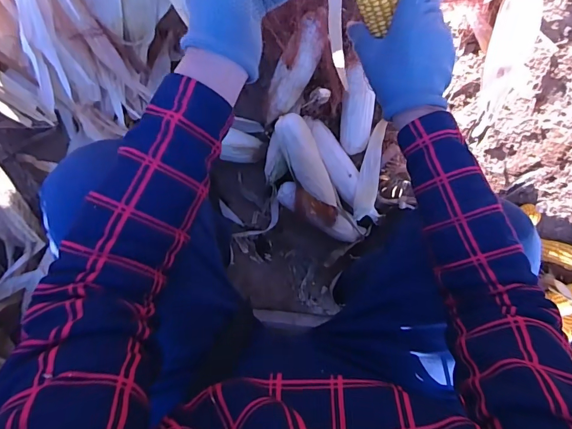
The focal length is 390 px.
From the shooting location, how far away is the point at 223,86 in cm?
31.9

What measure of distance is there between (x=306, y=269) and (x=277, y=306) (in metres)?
0.096

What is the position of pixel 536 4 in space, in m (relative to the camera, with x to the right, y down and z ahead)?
(0.376, -0.316, 0.551)

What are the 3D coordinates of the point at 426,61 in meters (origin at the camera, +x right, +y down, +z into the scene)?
(0.132, -0.143, 0.352)

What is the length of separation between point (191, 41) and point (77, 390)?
250mm

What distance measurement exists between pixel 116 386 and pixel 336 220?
1.747ft

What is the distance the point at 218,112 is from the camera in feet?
1.038

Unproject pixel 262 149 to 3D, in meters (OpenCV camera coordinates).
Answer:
(-0.042, -0.121, 0.730)

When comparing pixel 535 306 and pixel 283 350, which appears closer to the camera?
pixel 535 306

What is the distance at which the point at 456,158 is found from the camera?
0.367 metres

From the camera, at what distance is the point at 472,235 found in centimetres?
33.3

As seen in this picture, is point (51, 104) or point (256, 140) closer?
point (51, 104)

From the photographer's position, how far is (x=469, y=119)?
0.681 meters

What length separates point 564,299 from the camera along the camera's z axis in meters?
0.687

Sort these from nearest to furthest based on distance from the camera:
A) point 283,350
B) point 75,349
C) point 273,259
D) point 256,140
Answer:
point 75,349, point 283,350, point 256,140, point 273,259

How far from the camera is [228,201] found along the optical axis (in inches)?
30.44

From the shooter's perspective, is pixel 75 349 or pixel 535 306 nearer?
pixel 75 349

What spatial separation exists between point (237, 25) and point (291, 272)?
1.844 ft

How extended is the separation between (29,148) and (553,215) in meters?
1.001

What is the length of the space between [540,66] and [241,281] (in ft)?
2.177

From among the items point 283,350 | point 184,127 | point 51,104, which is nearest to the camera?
point 184,127

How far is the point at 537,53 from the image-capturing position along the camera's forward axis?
1.980 feet

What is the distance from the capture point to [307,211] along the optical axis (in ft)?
2.348
